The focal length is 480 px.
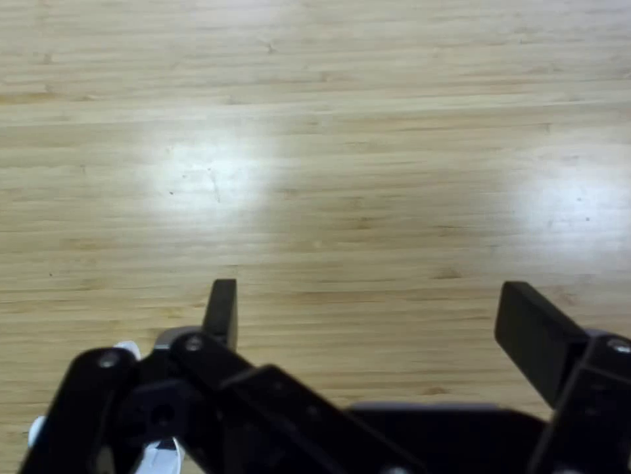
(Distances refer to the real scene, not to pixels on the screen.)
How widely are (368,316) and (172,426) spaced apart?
0.263m

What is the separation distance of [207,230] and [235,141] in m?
0.068

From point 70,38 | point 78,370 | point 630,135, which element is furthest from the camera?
point 630,135

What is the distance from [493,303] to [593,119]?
148 mm

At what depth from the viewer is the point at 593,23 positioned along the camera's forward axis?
1.151 ft

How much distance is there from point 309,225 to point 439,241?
9.6cm

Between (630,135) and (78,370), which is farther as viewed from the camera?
(630,135)

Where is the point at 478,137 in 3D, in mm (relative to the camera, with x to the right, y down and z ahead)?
(116, -71, 355)

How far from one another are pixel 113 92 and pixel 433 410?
0.321 metres

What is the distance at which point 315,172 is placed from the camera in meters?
0.351

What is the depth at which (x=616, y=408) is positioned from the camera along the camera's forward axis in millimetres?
91

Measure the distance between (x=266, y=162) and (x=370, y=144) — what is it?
0.249ft

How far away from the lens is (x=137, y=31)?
33.2 centimetres

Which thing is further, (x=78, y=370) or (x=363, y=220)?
(x=363, y=220)

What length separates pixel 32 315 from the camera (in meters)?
0.348

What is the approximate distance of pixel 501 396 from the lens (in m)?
0.378

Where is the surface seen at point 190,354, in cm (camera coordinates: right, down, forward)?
(-2.9, 2.7, 10.9)

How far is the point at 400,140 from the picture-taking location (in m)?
0.352

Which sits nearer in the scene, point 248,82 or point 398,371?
point 248,82

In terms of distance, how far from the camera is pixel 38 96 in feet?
1.088

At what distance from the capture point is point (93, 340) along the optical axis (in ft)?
1.160

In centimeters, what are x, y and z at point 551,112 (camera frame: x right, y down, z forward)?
(16.6, -8.8, 35.6)

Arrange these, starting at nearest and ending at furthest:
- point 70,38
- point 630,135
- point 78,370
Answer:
1. point 78,370
2. point 70,38
3. point 630,135
